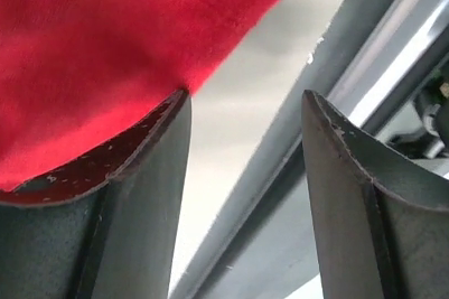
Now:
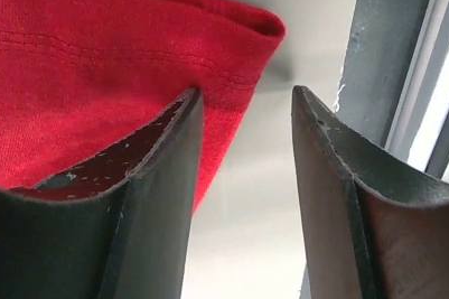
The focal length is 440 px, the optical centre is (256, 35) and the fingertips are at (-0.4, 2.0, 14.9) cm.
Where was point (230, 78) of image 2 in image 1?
[231, 18]
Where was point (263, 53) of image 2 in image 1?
out of view
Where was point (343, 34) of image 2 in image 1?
out of view
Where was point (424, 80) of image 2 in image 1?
[389, 44]
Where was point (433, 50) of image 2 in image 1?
[407, 18]
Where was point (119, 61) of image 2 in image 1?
out of view
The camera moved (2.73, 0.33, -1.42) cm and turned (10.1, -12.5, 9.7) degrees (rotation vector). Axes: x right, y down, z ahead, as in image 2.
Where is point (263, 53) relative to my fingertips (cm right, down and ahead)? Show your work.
Match in image 1: out of view, so can't triangulate
Depth by eye: about 13.7 cm
Right of the camera = (x - centre x) * depth / focal length = (263 - 256) * 13.7 / 440 = 0.2 cm
Down from the camera = (y - centre y) * depth / focal length = (53 - 35) * 13.7 / 440 = 0.6 cm
From the fingertips = (right, down, depth) - fingertips = (0.2, 0.6, 13.7) - (-0.4, 2.0, 14.9) = (0.6, -1.4, -1.2) cm
Between the fingers? no
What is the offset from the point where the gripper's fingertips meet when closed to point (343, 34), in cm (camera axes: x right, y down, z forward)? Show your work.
Match in image 1: out of view, so can't triangulate
Depth by eye: about 14.7 cm
Right of the camera = (x - centre x) * depth / focal length = (343 - 256) * 14.7 / 440 = 2.9 cm
Down from the camera = (y - centre y) * depth / focal length = (34 - 35) * 14.7 / 440 = 0.0 cm
From the fingertips = (right, down, depth) - fingertips = (2.9, 0.0, 14.7) - (-0.4, 2.0, 14.9) = (3.3, -2.0, -0.2) cm
Between the fingers? maybe
